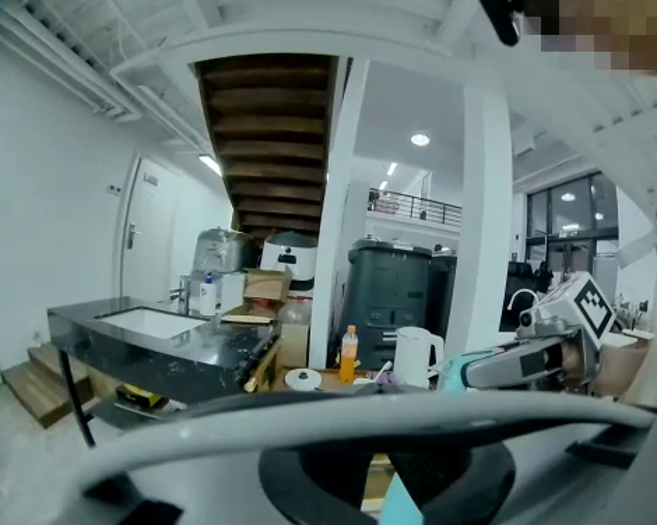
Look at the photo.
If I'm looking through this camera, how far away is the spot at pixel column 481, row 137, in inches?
roughly 37.6 in
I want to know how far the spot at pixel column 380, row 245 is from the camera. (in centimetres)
roughly 129.6 cm
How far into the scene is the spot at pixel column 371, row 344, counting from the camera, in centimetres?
roughly 126.7 cm
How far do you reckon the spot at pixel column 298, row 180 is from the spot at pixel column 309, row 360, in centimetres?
roughly 206.4 cm
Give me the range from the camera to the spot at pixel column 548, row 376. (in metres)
roughly 0.124 m
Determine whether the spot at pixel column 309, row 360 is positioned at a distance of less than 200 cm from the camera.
yes
